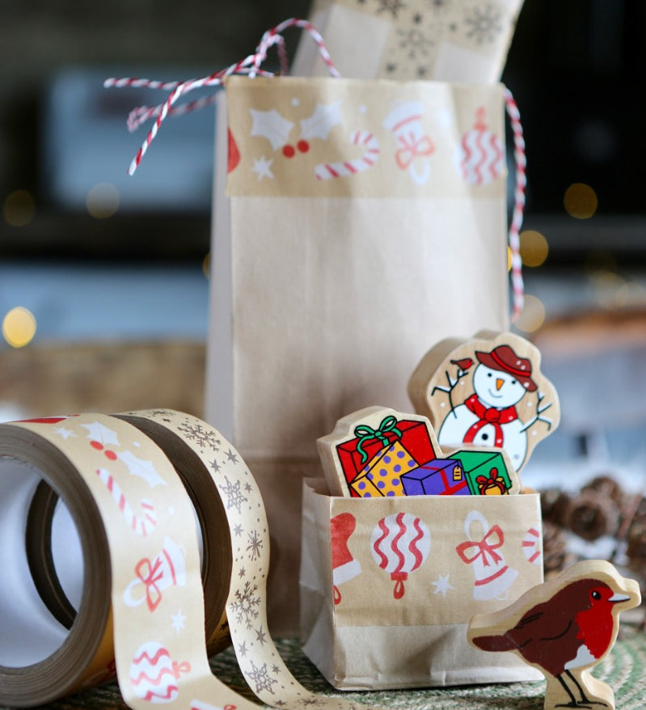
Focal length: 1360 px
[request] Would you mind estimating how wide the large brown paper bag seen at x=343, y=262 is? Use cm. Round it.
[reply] Roughly 13cm
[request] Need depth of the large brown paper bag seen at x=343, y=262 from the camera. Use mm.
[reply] Roughly 573mm
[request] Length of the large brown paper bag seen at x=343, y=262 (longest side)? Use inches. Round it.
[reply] Roughly 9in
